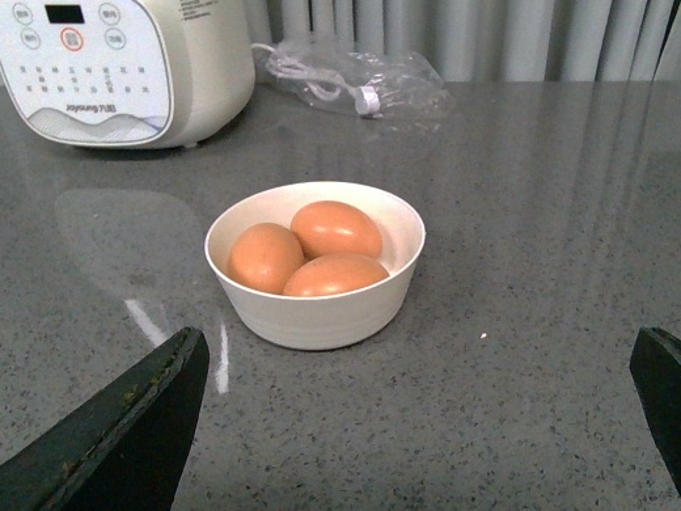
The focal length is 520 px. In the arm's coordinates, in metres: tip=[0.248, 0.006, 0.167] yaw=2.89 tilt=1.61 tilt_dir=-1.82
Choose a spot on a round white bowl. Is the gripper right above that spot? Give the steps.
Round white bowl: pixel (316, 311)
Going straight down, the gripper lands: below the picture
Error right in the picture ≈ -0.035 m
Error up in the picture ≈ 0.116 m
Picture right, in the arm's axes = (cos(yaw), sin(yaw)) = (cos(2.89), sin(2.89)) = (-0.969, 0.249)
Picture up, in the arm's axes = (-sin(yaw), cos(yaw)) = (-0.249, -0.969)
Move = error right · picture right + error up · picture up = -0.035 · (-0.969, 0.249) + 0.116 · (-0.249, -0.969) = (0.005, -0.121) m
Goal = tip + move = (0.248, 0.006) + (0.005, -0.121) = (0.253, -0.115) m
Length of the move = √(0.005² + (-0.121)²) = 0.121 m
Lined up (within 0.02 m)? 0.121 ≥ 0.02, so no
